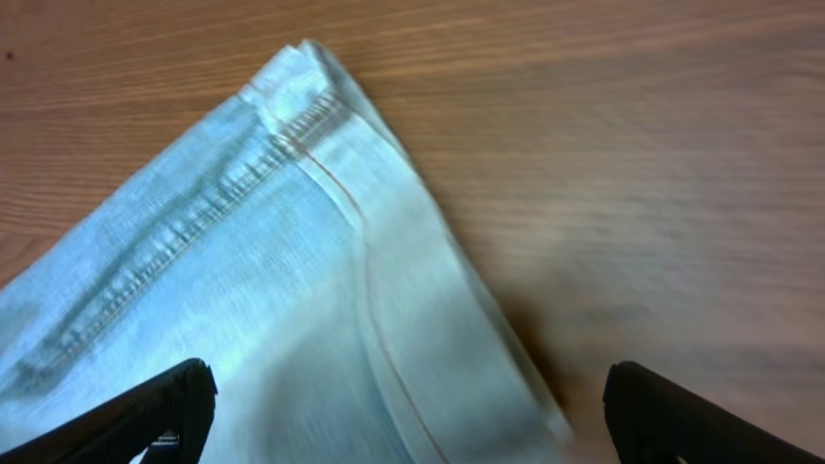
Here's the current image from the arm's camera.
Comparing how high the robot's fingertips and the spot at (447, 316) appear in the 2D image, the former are lower.
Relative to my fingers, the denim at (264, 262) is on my left.
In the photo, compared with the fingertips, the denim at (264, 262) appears higher.
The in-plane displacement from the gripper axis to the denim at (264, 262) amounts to 6.9 cm left and 2.5 cm down.
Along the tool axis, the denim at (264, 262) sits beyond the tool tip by 10.2 cm.
